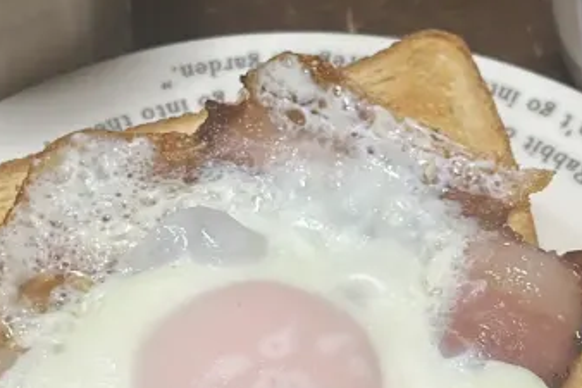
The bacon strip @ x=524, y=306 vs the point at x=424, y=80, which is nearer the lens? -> The bacon strip @ x=524, y=306.
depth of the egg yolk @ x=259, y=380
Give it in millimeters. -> 297 millimeters.
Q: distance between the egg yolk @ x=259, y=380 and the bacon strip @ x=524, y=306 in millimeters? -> 49 millimeters.
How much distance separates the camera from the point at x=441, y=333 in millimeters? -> 307 millimeters.
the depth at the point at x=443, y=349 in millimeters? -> 305 millimeters.
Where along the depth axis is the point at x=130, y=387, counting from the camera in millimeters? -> 300 millimeters.
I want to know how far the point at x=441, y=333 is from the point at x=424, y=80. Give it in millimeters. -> 72 millimeters.
